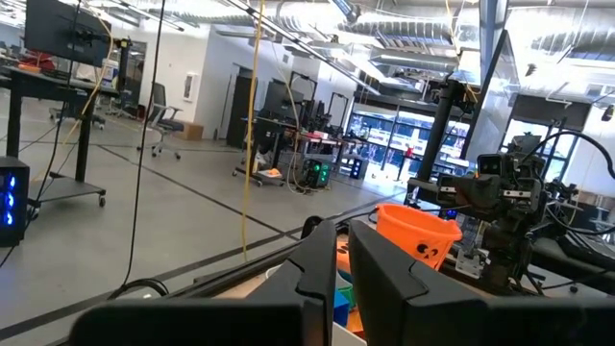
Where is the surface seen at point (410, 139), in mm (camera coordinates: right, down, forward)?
(1561, -562, 4819)

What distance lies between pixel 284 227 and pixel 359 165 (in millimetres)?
2517

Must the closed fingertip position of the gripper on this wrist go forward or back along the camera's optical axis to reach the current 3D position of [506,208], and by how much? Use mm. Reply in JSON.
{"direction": "forward", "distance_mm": 485}

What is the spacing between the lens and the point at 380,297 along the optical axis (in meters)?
0.073

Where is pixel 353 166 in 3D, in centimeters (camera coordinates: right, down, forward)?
(71.0, -15.4, 514.5)

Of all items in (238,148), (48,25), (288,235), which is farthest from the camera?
(238,148)

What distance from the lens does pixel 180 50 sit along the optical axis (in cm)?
521.4

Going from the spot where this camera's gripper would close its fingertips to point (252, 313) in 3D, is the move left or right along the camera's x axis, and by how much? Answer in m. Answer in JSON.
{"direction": "left", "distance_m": 0.017}

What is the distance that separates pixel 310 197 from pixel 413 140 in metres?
1.967

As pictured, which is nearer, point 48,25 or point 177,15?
point 48,25

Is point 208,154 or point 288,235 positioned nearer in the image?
point 288,235

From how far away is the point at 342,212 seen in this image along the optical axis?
370.6 centimetres

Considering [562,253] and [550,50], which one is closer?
[562,253]

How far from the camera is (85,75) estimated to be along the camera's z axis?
2.135m

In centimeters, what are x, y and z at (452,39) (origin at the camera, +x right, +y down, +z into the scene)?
(164.8, -158.0, 358.1)

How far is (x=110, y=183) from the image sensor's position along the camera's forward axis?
287.1 cm

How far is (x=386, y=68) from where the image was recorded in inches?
195.04

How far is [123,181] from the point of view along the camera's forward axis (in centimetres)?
300.0

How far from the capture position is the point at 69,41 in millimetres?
1861

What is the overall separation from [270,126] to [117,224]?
8.007ft

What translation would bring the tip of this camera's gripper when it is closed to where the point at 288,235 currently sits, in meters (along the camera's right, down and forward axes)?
(-0.198, 0.509, 2.640)

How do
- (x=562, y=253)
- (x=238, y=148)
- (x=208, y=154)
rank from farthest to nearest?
(x=238, y=148), (x=208, y=154), (x=562, y=253)

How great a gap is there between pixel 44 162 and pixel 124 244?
1.448 meters

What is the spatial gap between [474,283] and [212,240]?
78.47 inches

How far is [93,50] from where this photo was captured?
79.69 inches

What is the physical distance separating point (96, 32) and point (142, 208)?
52.03 inches

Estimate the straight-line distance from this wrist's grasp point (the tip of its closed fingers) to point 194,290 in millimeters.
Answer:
350
